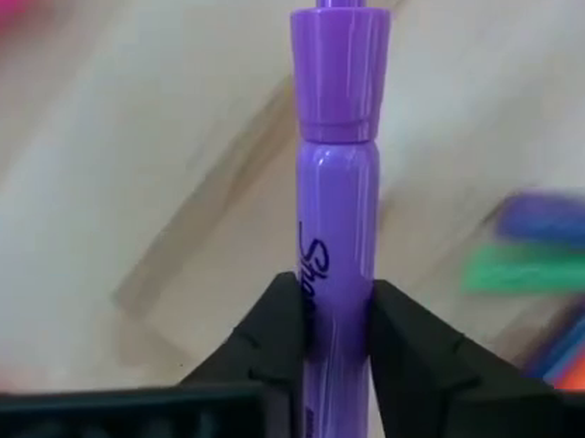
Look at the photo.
<question>At what distance from the camera does the purple marker @ 336,173 appear? (Unit: millimeters)</question>
<answer>81</answer>
<question>Which has the lower depth value, the surface at 349,75 or the surface at 96,186?</question>
<answer>surface at 349,75</answer>
<question>Distance, the purple marker @ 336,173 to the surface at 66,375? (Unit: millimeters)</question>
<answer>117</answer>
<question>In three-dimensional space, how far apart are the surface at 491,257 and the surface at 96,186? (Unit: millimeters)</question>
<answer>122</answer>
<question>So how far is the surface at 106,228 from the surface at 356,7? (Unit: millimeters)</question>
<answer>95</answer>
